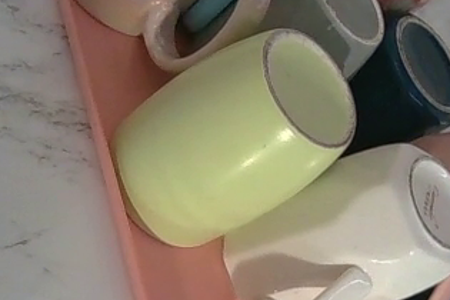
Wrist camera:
To slide the green mug at (x=243, y=127) away from the white mug at (x=375, y=233), which way should I push it, left or right, from the camera's view? left
After releasing the white mug at (x=375, y=233), which way in the camera image should the wrist move to get to the green mug at (x=243, y=127), right or left? left
